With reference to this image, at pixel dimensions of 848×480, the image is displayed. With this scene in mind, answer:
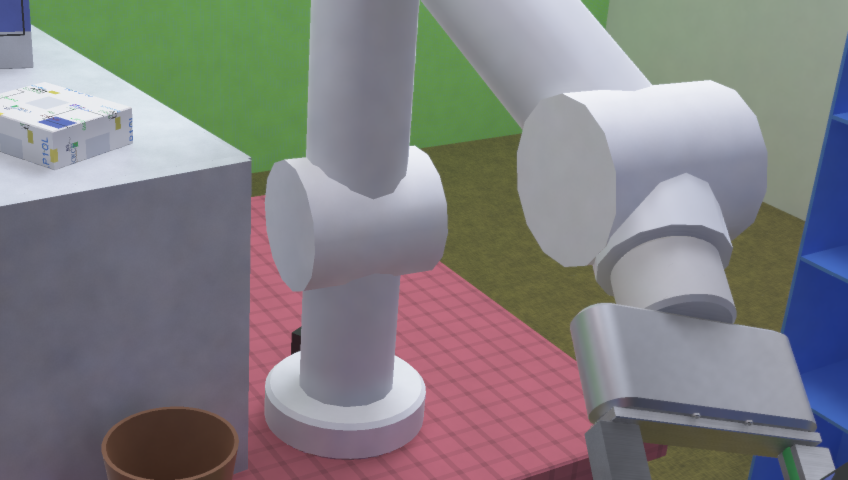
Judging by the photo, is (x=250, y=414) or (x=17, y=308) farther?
(x=250, y=414)

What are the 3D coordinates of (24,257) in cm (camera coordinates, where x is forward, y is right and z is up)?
(73.4, -25.3, -1.1)

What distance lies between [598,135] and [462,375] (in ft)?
1.536

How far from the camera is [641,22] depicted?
4.207 m

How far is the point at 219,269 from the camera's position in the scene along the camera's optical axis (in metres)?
0.833

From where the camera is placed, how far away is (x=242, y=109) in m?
3.659

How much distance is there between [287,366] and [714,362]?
47.2cm

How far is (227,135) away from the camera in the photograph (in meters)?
3.665

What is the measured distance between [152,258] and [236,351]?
0.372ft

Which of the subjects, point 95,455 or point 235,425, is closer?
point 95,455

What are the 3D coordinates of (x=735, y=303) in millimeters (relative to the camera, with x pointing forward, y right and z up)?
(3140, 843, -172)

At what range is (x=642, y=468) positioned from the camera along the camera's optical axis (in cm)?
56.9

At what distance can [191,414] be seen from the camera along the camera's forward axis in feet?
2.706

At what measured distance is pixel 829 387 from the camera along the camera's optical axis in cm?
220.5

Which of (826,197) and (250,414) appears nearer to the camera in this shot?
(250,414)

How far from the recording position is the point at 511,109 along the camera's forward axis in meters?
0.736

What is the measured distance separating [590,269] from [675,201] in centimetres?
264.3
